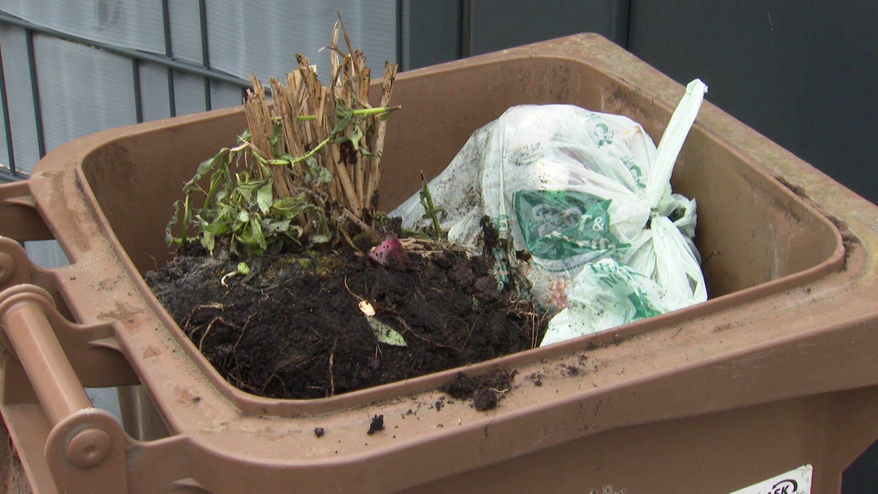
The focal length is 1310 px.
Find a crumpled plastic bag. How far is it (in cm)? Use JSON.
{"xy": [577, 206], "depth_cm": 103.6}
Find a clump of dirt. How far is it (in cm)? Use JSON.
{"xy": [332, 324], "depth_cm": 90.5}
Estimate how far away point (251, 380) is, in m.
0.890
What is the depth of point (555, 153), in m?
1.062
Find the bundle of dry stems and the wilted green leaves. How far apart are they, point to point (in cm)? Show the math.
Bundle of dry stems: at (324, 133), depth ≈ 99.5 cm
Wilted green leaves: at (244, 208), depth ≈ 99.8 cm
Difference across the image ≈ 8.4 cm
Depth difference = 99.8 - 99.5 = 0.3 cm
Total distance = √(difference across the image² + depth difference²) = √(8.4² + 0.3²) = 8.4 cm
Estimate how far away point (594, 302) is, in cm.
93.0
